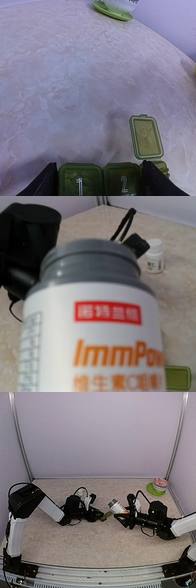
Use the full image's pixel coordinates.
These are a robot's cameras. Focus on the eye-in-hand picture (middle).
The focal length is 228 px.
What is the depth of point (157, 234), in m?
0.549
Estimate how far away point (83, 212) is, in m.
0.797
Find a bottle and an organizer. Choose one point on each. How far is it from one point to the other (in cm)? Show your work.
Bottle: at (94, 329), depth ~ 5.9 cm
Organizer: at (177, 377), depth ~ 22.1 cm
Gap across the image ~ 12.6 cm
Depth gap = 22.1 - 5.9 = 16.2 cm
Total distance = sqrt(gap across the image**2 + depth gap**2) = sqrt(12.6**2 + 16.2**2) = 20.5 cm
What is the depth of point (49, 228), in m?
0.239
